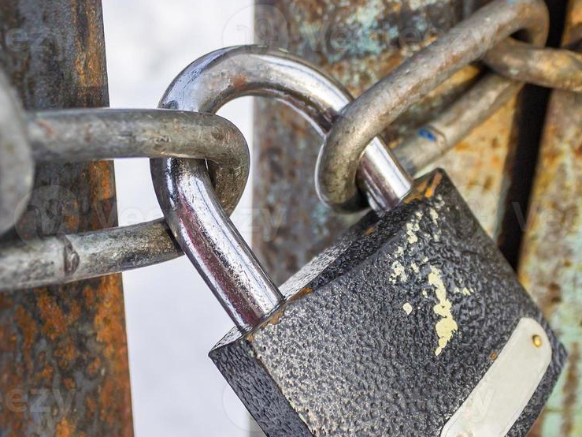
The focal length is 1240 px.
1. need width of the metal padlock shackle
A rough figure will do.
4 cm
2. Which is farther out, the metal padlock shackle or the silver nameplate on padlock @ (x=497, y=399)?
the silver nameplate on padlock
